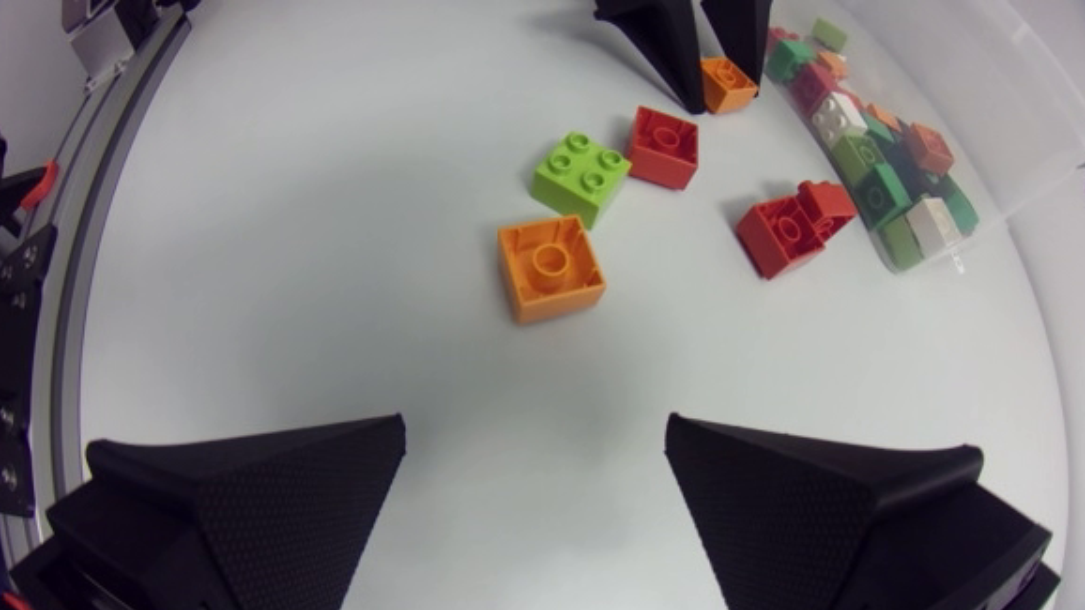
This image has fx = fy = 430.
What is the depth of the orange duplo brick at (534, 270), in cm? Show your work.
True span ≈ 3.4 cm
Opposite edges: (503, 279), (592, 255)
Span in the image = √((592 - 503)² + (279 - 255)²) = 92 px
Distance from the camera = focal length · true span / span in the image = 430 · 3.4 / 92 = 15.9 cm
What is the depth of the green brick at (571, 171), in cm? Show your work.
True span ≈ 3.1 cm
Opposite edges: (547, 157), (611, 196)
Span in the image = √((611 - 547)² + (196 - 157)²) = 75 px
Distance from the camera = focal length · true span / span in the image = 430 · 3.1 / 75 = 17.8 cm
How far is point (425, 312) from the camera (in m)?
0.162
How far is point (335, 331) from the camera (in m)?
0.155
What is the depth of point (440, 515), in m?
0.135
